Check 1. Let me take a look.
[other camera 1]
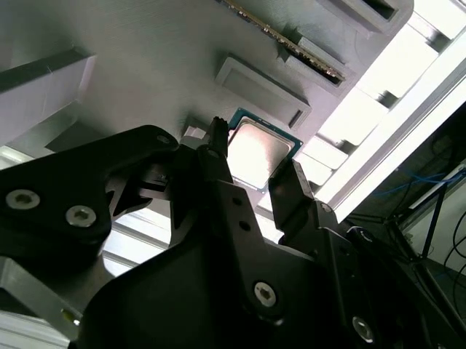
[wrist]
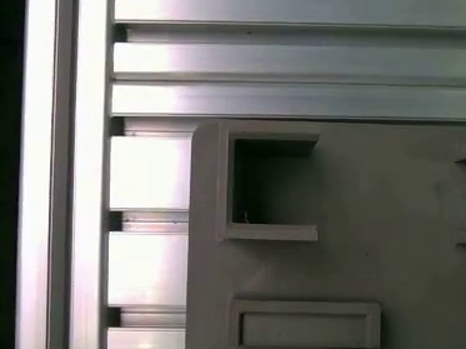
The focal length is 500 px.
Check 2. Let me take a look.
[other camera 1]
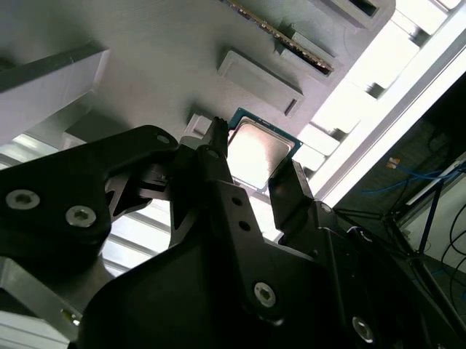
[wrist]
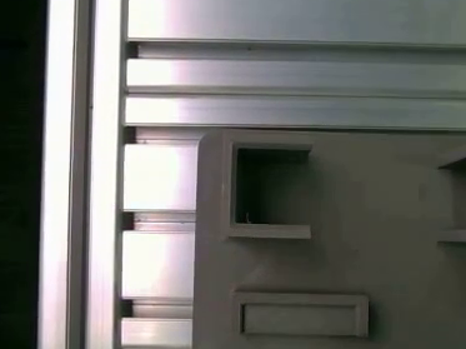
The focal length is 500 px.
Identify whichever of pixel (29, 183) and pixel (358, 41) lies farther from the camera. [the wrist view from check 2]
pixel (29, 183)
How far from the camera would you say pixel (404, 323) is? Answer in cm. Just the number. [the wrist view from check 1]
19
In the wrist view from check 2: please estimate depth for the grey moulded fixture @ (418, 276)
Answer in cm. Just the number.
21
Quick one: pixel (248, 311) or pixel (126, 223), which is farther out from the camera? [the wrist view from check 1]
pixel (126, 223)
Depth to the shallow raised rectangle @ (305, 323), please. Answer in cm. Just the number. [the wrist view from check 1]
19
